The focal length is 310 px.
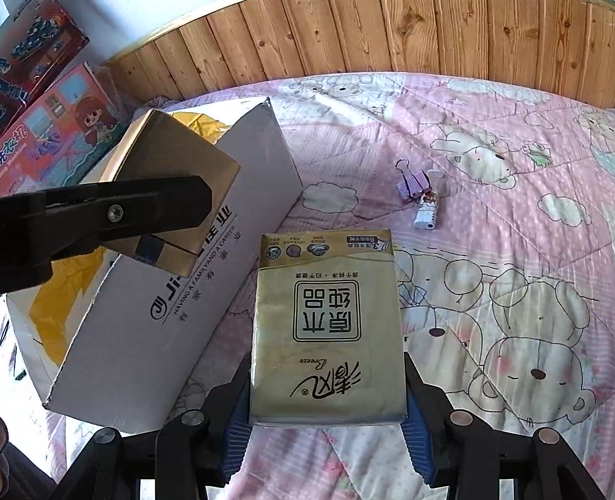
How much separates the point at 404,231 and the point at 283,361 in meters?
0.208

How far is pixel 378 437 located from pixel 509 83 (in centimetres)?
58.2

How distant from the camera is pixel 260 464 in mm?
178

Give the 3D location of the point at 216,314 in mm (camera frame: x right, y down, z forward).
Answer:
(-79, 54, 257)

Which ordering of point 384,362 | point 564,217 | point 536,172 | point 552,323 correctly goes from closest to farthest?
point 384,362, point 552,323, point 564,217, point 536,172

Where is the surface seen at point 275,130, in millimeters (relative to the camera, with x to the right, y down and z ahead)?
(-30, -111, 273)

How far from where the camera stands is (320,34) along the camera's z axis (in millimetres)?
479

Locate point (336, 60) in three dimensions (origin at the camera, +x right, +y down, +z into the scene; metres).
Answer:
(0.050, -0.366, 0.517)

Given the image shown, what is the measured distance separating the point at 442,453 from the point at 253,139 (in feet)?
0.831

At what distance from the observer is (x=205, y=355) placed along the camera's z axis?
9.64 inches

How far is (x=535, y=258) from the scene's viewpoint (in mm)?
215

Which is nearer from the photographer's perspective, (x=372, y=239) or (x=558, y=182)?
(x=372, y=239)

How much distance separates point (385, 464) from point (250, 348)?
0.449 feet

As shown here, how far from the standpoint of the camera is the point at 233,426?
0.073 meters

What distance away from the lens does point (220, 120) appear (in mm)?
307

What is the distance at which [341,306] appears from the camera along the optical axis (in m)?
0.100

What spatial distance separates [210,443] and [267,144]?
0.815ft

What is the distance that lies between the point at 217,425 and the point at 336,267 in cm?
6.4

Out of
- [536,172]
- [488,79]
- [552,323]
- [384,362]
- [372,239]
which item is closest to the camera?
[384,362]

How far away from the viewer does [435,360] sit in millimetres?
193

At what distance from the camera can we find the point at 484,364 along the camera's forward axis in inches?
7.07

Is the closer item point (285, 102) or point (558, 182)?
point (558, 182)

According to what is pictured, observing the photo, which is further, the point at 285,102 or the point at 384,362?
the point at 285,102
